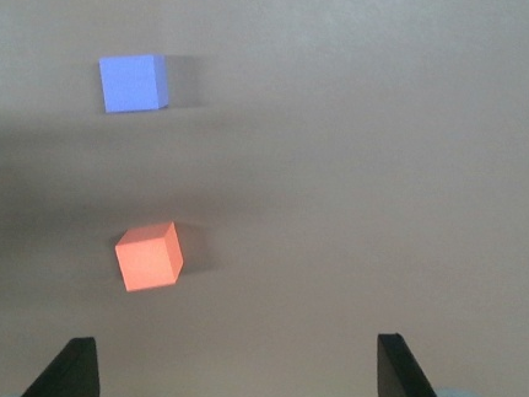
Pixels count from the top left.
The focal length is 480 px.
To come at the orange block at 147,251 from its side facing away from the gripper, should you approach it from its left or right, in the camera's view?
left

For the sky-blue block at 134,79 to switch to the other side of the gripper, must it move left or right in the camera's view?
right

